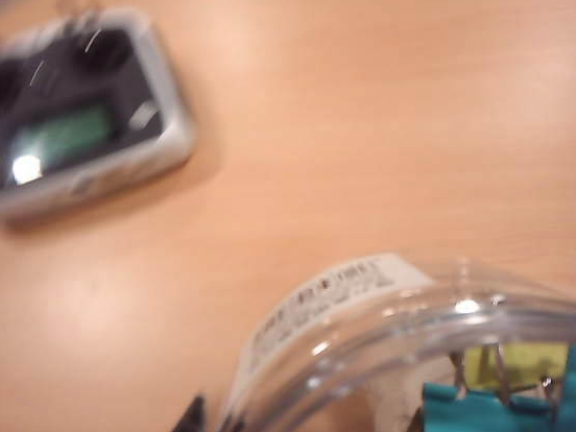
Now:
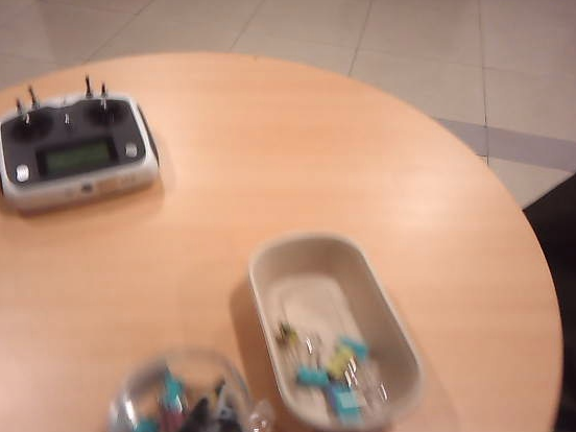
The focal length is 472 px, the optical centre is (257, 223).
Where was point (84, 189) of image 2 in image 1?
[73, 193]
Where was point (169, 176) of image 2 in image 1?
[211, 146]
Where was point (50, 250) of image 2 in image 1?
[42, 294]
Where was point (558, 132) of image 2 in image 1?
out of view
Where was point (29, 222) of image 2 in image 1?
[14, 245]
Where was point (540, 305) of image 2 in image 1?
out of view
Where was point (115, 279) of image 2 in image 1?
[134, 345]
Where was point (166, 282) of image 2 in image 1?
[213, 351]
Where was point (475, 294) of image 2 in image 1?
out of view
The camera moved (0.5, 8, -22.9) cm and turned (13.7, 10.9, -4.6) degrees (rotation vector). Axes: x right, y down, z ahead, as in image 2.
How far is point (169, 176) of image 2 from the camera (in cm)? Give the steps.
Same point in image 1: (211, 146)
Lens distortion: small
Without the rotation = (211, 146) rotated by (-13.7, -10.9, 4.6) degrees = (120, 252)
Disparity in y = 252 - 176 = 76 px
Pixels from centre = 252 - 223 = 29 px
Depth = (focal length × move down - pixels from centre × move ahead) / disparity = (472 × 8 - 29 × (-22.9)) / 76 = (3776 - (-664.1)) / 76 = 4440.1 / 76 = 58.4 cm
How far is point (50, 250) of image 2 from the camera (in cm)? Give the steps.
Same point in image 1: (42, 294)
Lens distortion: small
Without the rotation = (42, 294) rotated by (-13.7, -10.9, 4.6) degrees = (-110, 408)
Disparity in x = -110 - 50 = -160 px
Pixels from centre = -110 - 257 = -367 px
Depth = (focal length × move right - pixels from centre × move ahead) / disparity = (472 × 0.5 - (-367) × (-22.9)) / (-160) = (236 - 8404.3) / (-160) = -8168.3 / (-160) = 51.1 cm
